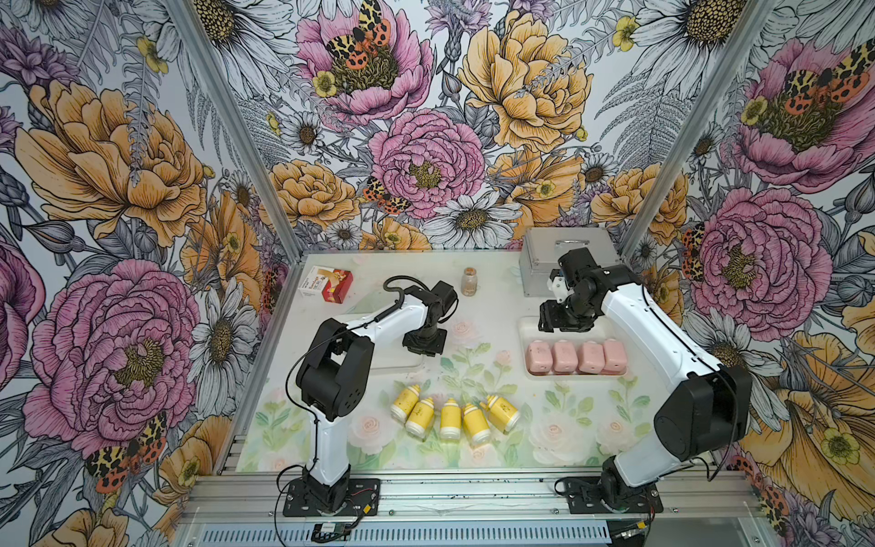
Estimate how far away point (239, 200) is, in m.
0.942
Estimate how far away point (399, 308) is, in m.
0.636
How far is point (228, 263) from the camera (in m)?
0.898
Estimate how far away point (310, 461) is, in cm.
63.0
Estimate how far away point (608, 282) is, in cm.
58.4
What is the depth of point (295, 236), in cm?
121.7
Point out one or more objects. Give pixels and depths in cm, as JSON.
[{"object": "aluminium front rail", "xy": [470, 495], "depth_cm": 77.3}, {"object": "small clear glass bottle", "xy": [469, 276], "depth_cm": 105.5}]
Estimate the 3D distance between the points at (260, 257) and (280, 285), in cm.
17.0
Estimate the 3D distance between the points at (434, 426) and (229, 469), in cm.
49.1
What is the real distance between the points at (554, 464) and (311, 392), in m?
0.586
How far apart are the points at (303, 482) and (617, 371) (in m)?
0.777
